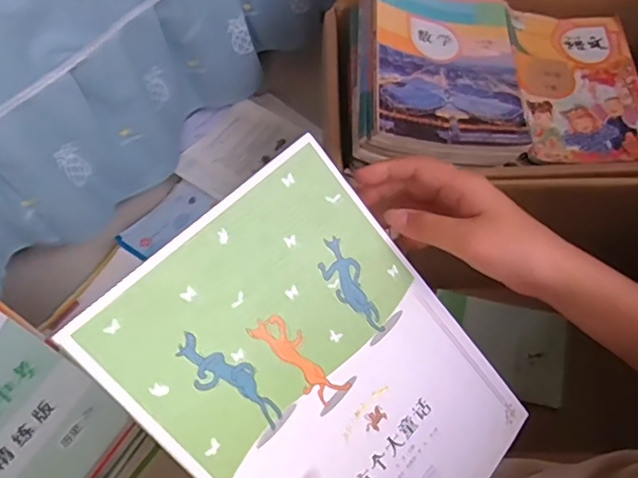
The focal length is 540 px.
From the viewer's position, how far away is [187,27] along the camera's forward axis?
2.903ft

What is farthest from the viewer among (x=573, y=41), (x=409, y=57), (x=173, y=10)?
(x=173, y=10)

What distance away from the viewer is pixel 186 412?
27.3 centimetres

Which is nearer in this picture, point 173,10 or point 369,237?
point 369,237

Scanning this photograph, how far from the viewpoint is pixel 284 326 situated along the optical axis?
302 millimetres

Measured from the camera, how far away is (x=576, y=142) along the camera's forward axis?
0.671 meters

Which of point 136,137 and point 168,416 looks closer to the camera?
point 168,416

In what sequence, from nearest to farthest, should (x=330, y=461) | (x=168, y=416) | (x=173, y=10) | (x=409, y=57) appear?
(x=168, y=416) < (x=330, y=461) < (x=409, y=57) < (x=173, y=10)

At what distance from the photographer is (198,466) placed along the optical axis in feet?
0.891

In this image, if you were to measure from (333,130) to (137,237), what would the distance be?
0.451 m

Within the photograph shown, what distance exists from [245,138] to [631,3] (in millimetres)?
667

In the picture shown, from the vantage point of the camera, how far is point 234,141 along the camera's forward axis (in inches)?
40.37

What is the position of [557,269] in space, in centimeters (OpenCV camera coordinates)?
(14.1, 1.8, 30.8)

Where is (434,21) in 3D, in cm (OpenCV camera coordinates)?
(15.4, -28.7, 70.9)

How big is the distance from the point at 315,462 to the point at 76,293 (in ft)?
2.286

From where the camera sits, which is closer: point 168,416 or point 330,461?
point 168,416

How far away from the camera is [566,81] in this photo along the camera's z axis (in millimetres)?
714

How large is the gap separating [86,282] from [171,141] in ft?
0.922

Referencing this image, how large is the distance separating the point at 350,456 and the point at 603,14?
779 millimetres

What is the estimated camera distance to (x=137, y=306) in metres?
0.270

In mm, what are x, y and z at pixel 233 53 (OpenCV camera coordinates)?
(-146, -320, 959)

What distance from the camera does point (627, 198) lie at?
652mm
